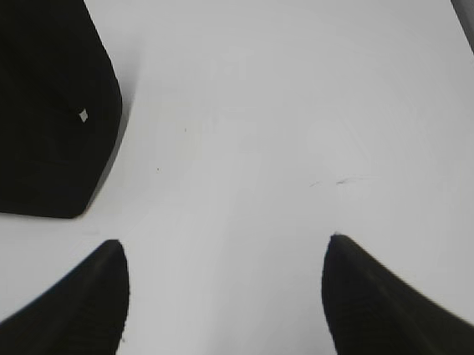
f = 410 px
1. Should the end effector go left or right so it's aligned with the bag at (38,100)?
Left.
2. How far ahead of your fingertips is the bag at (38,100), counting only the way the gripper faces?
Around 8.7 in.
